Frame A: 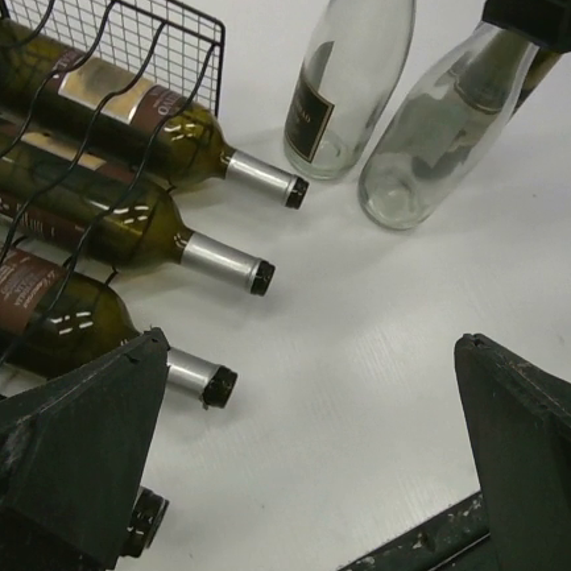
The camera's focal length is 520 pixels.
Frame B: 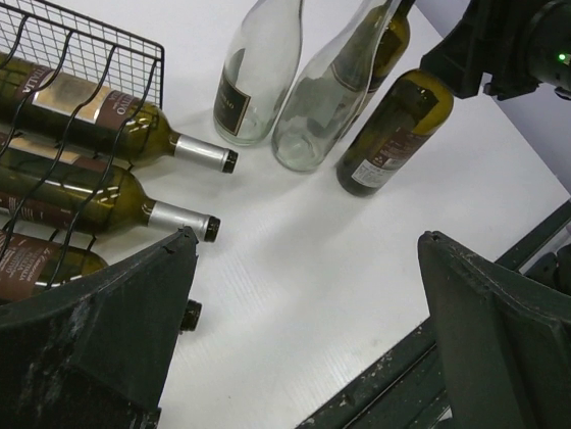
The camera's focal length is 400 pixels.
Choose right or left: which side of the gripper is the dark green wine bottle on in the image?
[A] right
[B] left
A
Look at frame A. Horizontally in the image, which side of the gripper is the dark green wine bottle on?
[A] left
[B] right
A
